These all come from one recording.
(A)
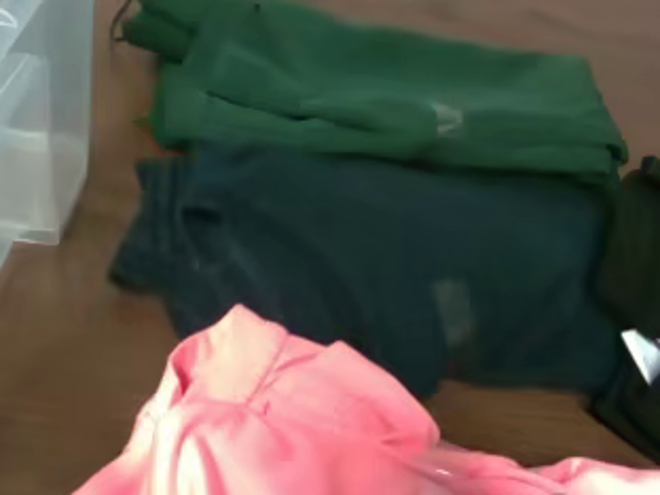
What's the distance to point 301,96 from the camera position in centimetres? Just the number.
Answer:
33.6
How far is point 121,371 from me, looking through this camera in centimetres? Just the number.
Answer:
25.2
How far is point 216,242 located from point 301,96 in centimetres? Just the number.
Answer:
9.6
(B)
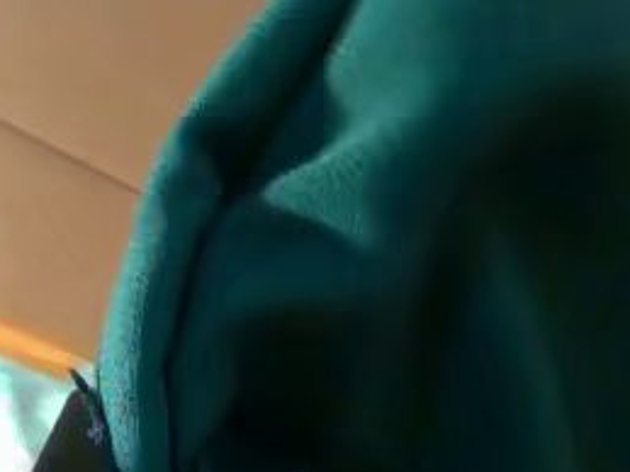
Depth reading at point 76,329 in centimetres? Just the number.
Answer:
88.1
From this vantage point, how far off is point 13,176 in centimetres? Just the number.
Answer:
76.8
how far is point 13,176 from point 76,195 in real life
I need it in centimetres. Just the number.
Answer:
6.9
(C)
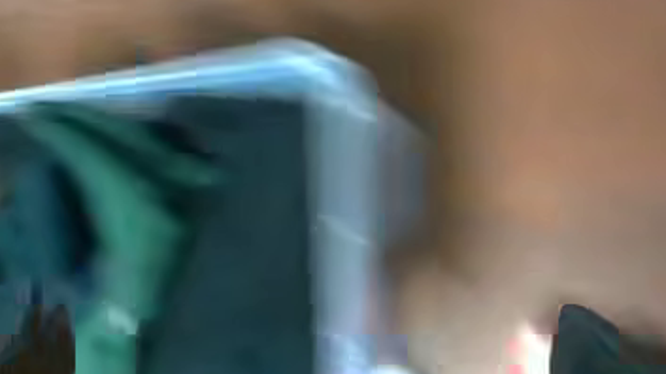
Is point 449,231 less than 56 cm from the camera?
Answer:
yes
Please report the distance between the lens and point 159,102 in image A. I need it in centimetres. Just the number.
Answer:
33.7
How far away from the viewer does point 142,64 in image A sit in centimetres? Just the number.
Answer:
41.0
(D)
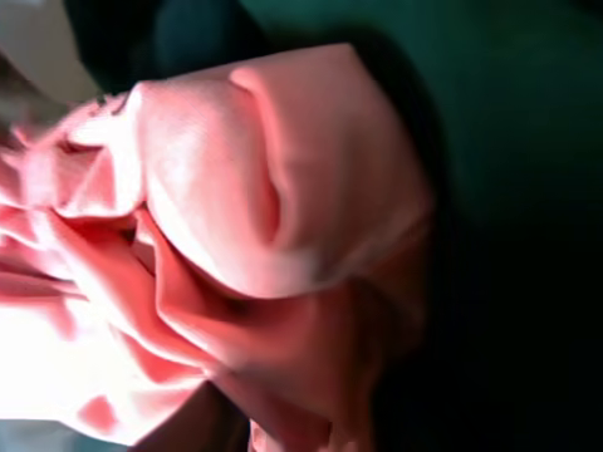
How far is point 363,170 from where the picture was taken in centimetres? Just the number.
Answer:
8.2
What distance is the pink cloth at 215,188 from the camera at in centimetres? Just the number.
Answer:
8.0
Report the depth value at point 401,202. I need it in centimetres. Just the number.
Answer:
8.5
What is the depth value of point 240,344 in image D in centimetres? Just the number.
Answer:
7.6
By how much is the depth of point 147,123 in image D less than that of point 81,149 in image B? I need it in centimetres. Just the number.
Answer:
69.3
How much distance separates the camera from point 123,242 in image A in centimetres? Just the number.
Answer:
28.7
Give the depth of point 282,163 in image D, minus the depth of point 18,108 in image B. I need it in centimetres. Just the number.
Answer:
-65.9
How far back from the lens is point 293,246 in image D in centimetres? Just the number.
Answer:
7.8
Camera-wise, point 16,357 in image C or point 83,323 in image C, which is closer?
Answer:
point 16,357 in image C
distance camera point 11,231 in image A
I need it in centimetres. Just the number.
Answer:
28.1
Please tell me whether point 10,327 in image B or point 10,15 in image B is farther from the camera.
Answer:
point 10,327 in image B
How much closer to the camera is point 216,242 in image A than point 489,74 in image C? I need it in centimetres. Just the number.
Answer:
10.0
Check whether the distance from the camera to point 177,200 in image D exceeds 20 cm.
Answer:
no
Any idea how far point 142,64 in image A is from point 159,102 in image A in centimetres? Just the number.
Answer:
8.7
